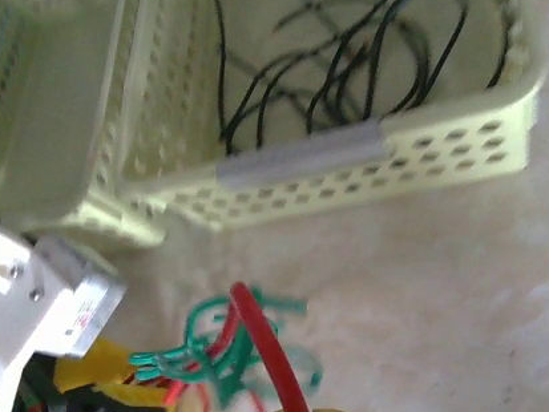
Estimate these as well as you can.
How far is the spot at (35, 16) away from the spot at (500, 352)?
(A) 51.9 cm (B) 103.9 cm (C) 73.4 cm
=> A
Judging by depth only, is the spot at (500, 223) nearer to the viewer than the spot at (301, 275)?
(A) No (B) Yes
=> B
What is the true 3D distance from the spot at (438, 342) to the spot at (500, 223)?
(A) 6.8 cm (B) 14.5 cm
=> A
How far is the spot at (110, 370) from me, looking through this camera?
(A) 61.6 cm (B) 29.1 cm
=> B
